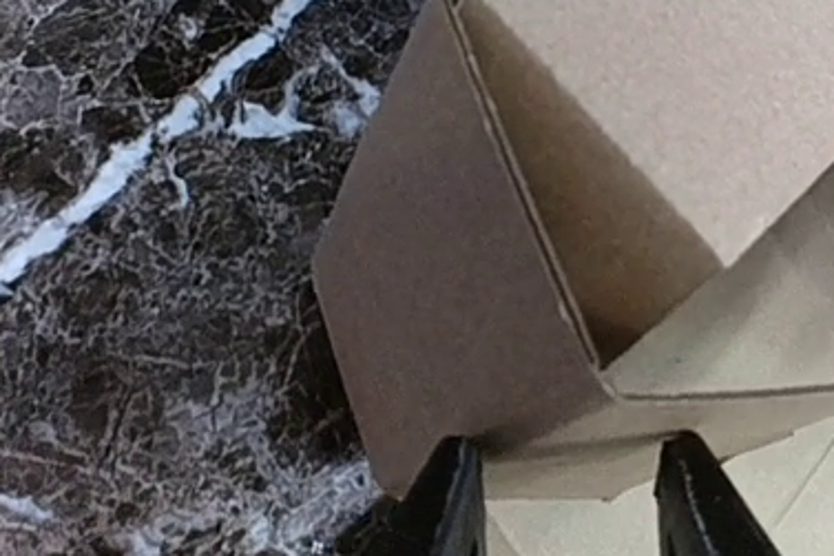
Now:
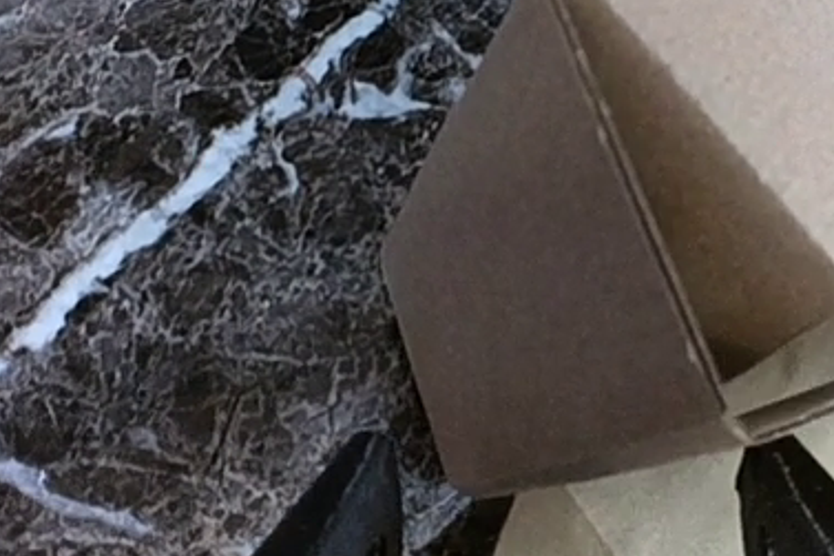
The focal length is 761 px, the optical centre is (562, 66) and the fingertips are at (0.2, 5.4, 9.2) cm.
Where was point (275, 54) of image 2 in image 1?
[171, 73]
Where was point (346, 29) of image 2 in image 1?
[238, 51]
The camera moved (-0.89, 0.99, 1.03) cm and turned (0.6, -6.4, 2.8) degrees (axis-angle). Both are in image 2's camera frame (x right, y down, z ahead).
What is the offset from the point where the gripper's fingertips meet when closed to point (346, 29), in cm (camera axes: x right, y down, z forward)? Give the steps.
Same point in image 1: (238, 51)
Lens distortion: significant, but it mostly cancels in the depth
With the camera's turn undone = (238, 51) rotated by (-0.6, 6.4, -2.8) degrees = (334, 73)
Shift in y = 73 - 29 = 44 px
Pixels from centre = 73 - 66 = 7 px
Depth = (focal length * move down - pixels from centre * move ahead) / shift = (761 * 0.99 - 7 * 1.03) / 44 = (753.39 - 7.21) / 44 = 746.18 / 44 = 17.0 cm
Right of the camera: about -5.0 cm
Down from the camera: about -0.8 cm
From the fingertips = (right, down, depth) - fingertips = (-5.0, -0.8, 17.0) - (0.2, 5.4, 9.2) = (-5.2, -6.2, 7.8) cm
Between the fingers? no
